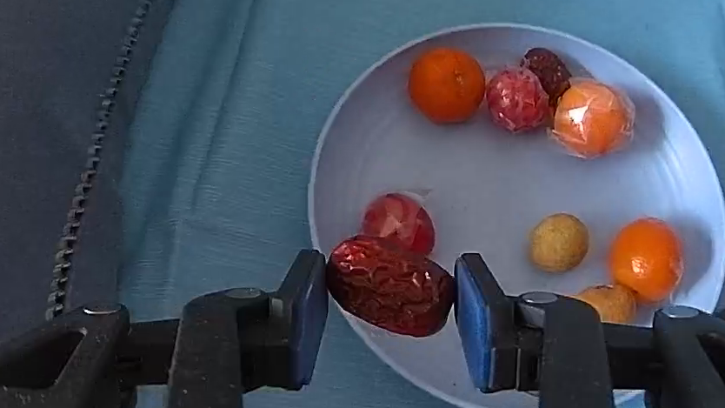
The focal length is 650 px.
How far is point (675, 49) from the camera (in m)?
0.369
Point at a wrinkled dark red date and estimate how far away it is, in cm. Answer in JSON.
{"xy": [386, 284], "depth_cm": 13.4}
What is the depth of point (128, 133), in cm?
30.1
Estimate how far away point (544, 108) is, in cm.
31.2
